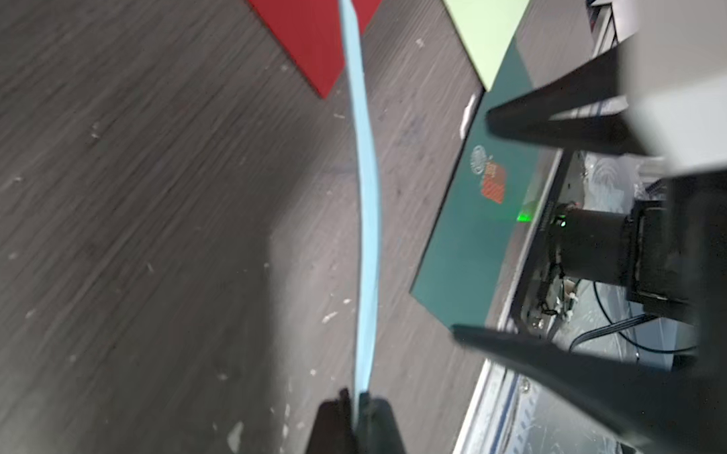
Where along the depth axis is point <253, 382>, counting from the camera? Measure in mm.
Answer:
201 mm.
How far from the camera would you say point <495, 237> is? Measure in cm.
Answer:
37 cm.
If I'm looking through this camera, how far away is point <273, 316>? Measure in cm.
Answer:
21 cm.
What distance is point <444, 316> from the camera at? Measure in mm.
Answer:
321 mm.
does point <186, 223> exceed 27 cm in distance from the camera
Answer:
No.
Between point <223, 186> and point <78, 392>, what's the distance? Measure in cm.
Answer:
8 cm.
